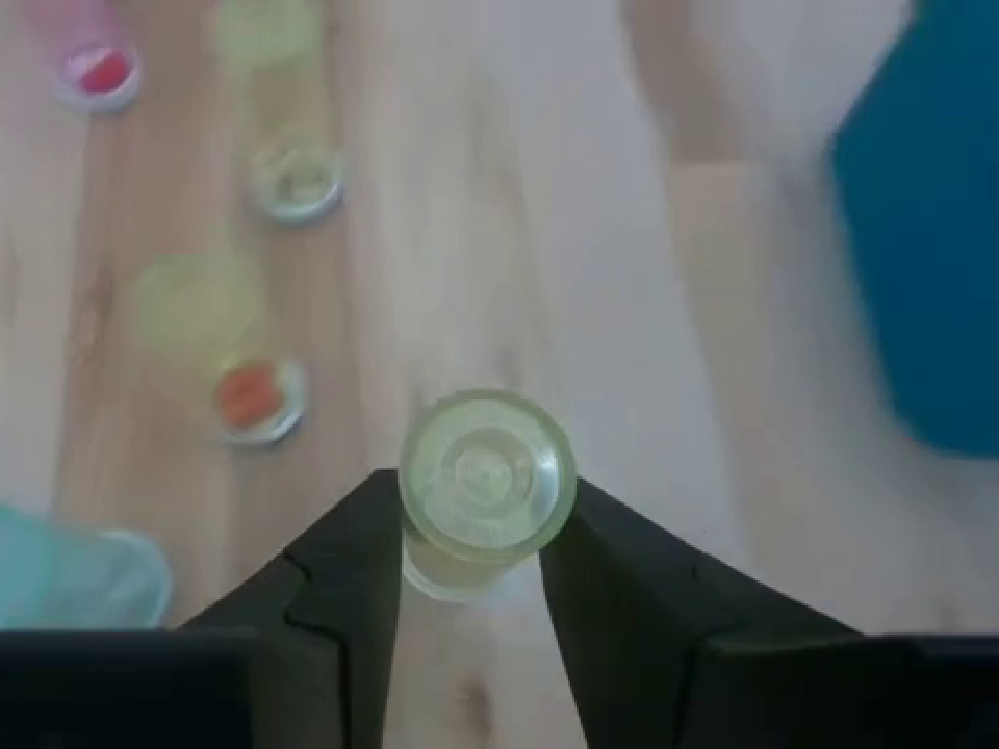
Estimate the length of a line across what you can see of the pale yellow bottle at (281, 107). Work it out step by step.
Actual size: about 3.0 cm
Edge pixels: (238, 114), (332, 101)
Size in pixels = sqrt((332 - 238)^2 + (114 - 101)^2) = 95 px
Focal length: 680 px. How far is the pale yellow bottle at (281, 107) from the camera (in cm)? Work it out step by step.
Distance from the camera = focal length * actual size / size in pixels = 680 * 3.0 / 95 = 21.5 cm
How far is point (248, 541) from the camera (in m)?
0.167
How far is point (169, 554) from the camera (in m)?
0.166
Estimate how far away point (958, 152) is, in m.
0.157
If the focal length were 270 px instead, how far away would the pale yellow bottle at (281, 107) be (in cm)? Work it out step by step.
Distance from the camera = focal length * actual size / size in pixels = 270 * 3.0 / 95 = 8.5 cm
